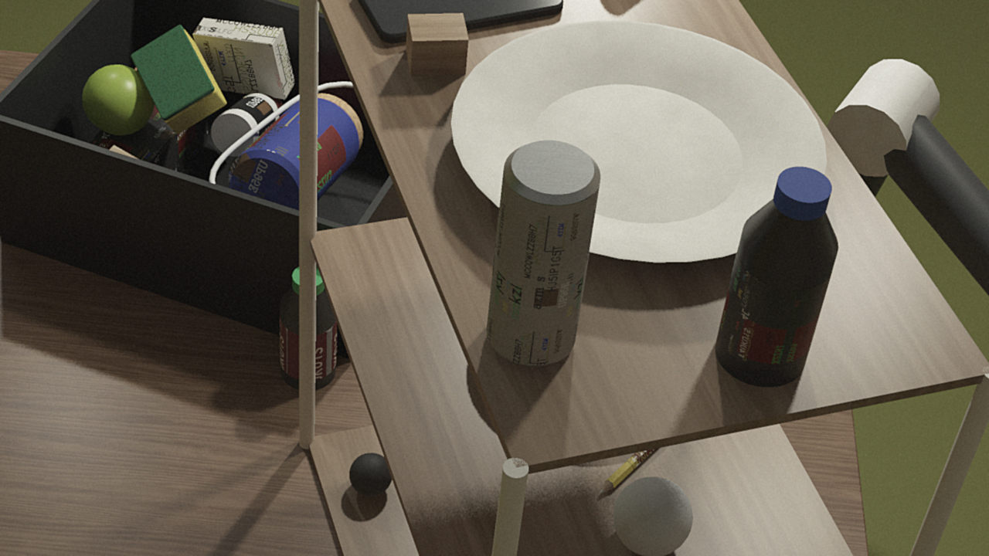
Of the sponge seen at (178, 79) and the ball seen at (653, 517), the one nearer the lens is the ball.
The photo places the box seen at (246, 57) at a depth of 1.85 meters.
From the look of it, the jar seen at (280, 154) is 1.71 meters from the camera.
Looking through the camera, point (721, 284) is about 1.10 meters away.
Point (89, 104) has a depth from the camera of 1.82 meters.
From point (944, 72) to the jar seen at (280, 154) it is 2.06 meters.
The box seen at (246, 57) lies at a distance from the ball seen at (653, 517) of about 0.82 meters.
